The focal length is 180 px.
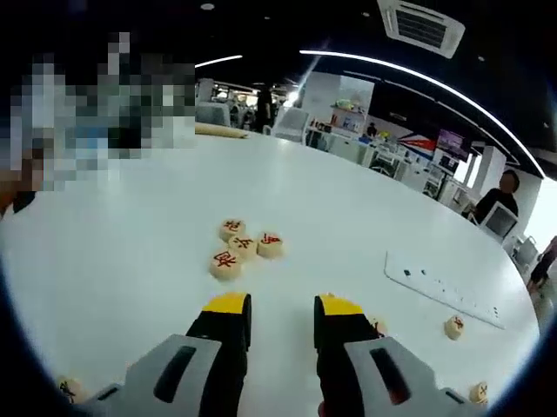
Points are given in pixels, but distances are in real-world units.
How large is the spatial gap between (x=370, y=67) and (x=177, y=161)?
16.108 feet

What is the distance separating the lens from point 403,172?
2.22 m

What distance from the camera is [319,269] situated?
0.17 meters

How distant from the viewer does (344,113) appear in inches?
124.46

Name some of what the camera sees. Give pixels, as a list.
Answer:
- long white strip [444,287]

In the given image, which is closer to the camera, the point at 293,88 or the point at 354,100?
the point at 354,100

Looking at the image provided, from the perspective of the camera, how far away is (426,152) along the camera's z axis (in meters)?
3.64

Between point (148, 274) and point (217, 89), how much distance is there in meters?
5.50

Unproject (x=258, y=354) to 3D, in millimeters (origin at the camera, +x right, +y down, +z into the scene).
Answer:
(-14, 91, 90)

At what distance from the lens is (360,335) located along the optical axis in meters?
0.06

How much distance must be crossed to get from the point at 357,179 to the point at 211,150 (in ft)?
1.35

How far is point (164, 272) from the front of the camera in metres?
0.13

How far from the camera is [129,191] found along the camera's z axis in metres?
0.21

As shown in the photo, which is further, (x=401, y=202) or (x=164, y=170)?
(x=401, y=202)

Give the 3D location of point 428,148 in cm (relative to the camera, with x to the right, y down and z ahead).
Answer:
(398.8, -167.9, 358.7)

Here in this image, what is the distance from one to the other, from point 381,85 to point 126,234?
5386 millimetres

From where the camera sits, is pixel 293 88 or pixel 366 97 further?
pixel 293 88

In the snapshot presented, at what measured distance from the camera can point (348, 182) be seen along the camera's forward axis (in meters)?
0.43
